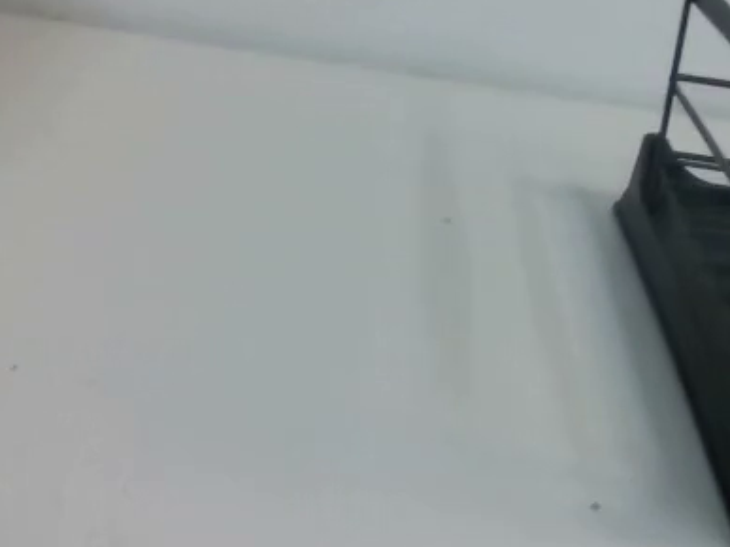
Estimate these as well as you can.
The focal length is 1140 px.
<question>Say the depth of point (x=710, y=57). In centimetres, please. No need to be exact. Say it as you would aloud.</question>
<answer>Seventy-seven centimetres</answer>
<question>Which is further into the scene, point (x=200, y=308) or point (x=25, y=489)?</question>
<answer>Point (x=200, y=308)</answer>
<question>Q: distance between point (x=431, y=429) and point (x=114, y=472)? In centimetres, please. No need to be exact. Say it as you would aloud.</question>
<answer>Twelve centimetres</answer>
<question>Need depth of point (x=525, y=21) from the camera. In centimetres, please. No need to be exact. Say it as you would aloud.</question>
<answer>Seventy-eight centimetres</answer>
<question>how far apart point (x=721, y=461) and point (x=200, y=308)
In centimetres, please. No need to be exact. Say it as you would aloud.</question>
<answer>Twenty-four centimetres</answer>
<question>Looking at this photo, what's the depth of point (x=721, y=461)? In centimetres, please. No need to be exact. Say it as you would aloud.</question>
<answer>Forty-two centimetres</answer>
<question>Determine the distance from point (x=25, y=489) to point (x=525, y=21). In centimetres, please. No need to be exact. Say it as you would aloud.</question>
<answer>Fifty centimetres</answer>
